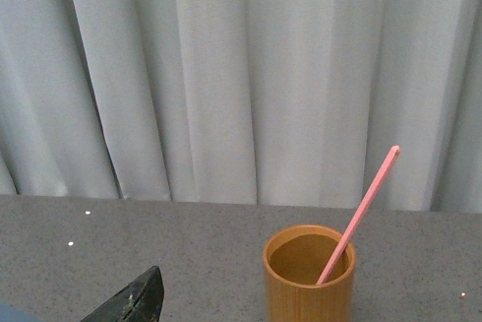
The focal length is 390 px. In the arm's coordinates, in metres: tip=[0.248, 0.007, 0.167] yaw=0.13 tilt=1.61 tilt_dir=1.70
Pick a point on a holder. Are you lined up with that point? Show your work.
Holder: at (309, 313)
Spot straight below the gripper: below the image
Gap right in the image: about 0.008 m
Gap up in the image: about 0.161 m
Image right, in the arm's axes = (cos(yaw), sin(yaw)) = (cos(0.13), sin(0.13)) = (0.992, 0.130)
Image up, in the arm's axes = (-sin(yaw), cos(yaw)) = (-0.130, 0.992)
Move = gap right * image right + gap up * image up = 0.008 * (0.992, 0.130) + 0.161 * (-0.130, 0.992) = (-0.013, 0.161) m
Goal = tip + move = (0.248, 0.007) + (-0.013, 0.161) = (0.235, 0.168) m
Length of the move = sqrt((-0.013)^2 + 0.161^2) = 0.162 m
Lined up (within 0.02 m)? 0.162 >= 0.02, so no
